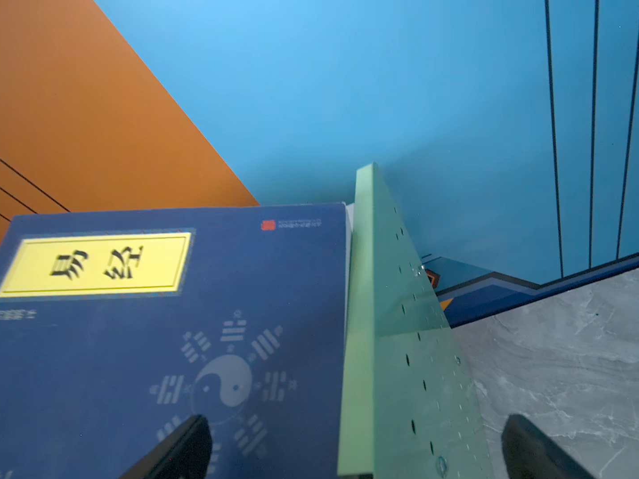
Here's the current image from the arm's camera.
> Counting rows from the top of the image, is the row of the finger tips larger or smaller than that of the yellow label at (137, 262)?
larger
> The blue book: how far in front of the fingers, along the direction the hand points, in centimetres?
5.4
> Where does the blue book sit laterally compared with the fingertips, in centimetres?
left 10.0
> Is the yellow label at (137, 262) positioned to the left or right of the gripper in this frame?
left
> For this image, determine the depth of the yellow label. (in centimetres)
15.7
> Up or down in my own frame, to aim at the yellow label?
up
